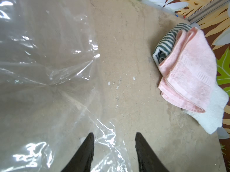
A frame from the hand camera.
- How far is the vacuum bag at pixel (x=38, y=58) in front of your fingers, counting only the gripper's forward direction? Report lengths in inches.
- About 3.8 in.
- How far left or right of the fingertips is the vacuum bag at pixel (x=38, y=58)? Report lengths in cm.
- 12.6 cm left.
